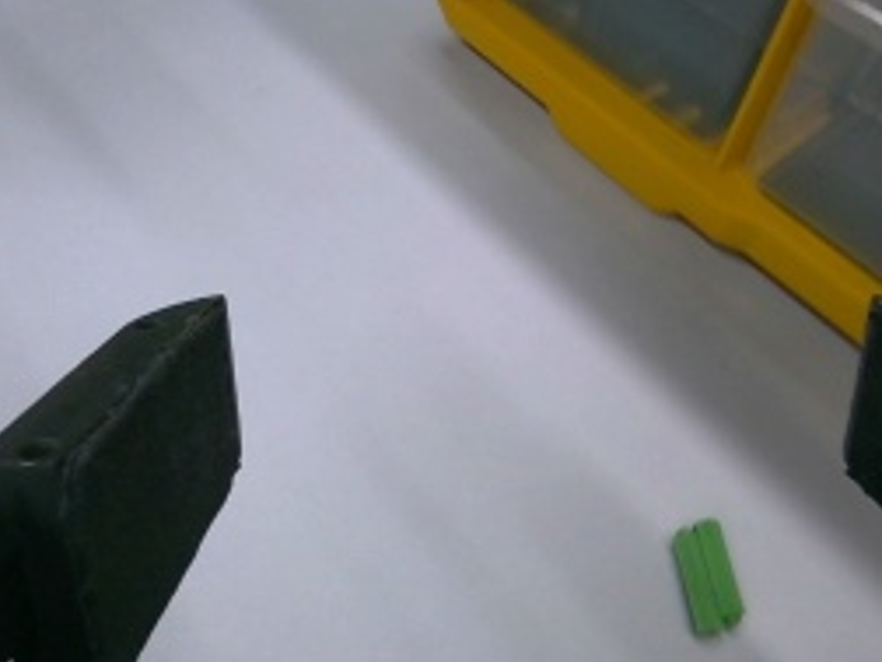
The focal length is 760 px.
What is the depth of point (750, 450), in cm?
21.3
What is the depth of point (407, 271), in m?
0.24
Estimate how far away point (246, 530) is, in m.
0.19
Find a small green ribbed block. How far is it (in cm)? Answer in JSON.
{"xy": [705, 579], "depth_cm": 18.8}
